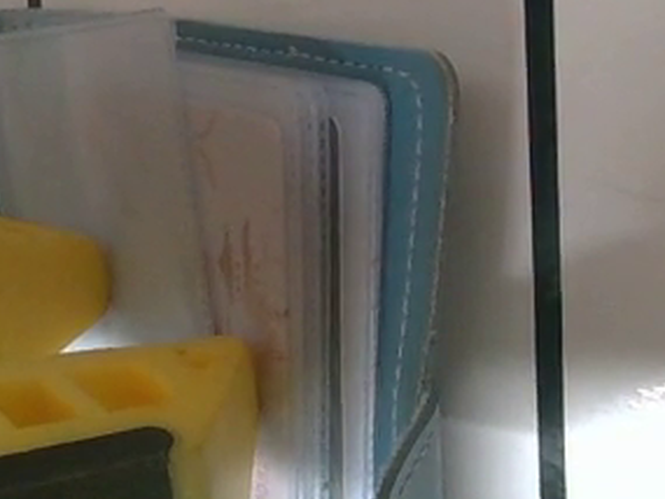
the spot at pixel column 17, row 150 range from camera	151 millimetres
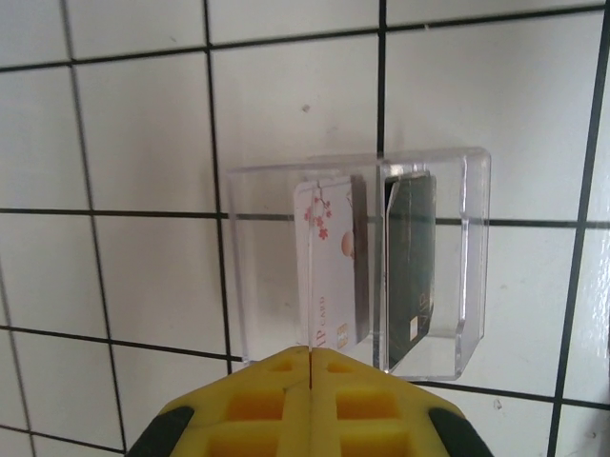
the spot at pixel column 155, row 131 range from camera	239 millimetres
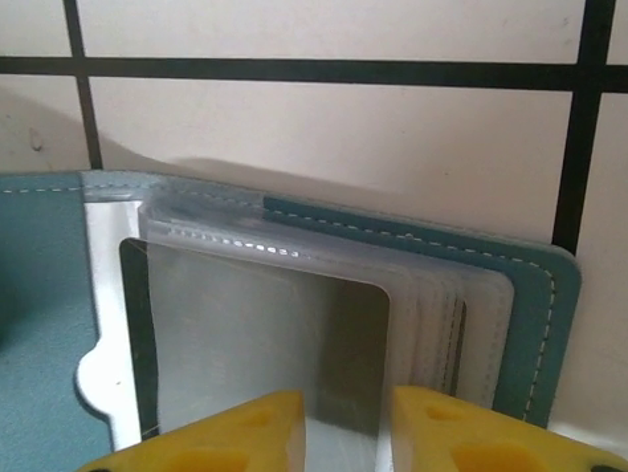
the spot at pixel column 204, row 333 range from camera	105 millimetres
